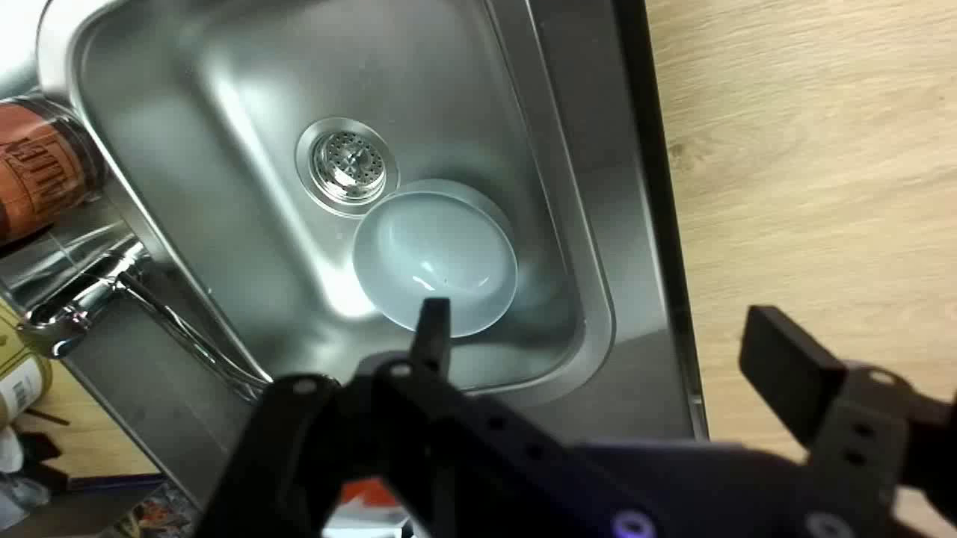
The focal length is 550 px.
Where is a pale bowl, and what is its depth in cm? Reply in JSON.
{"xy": [434, 257], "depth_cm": 60.8}
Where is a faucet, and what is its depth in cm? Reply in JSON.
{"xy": [83, 299], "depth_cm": 47.0}
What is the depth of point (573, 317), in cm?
48.6
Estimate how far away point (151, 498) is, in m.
0.688
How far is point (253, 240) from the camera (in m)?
0.613
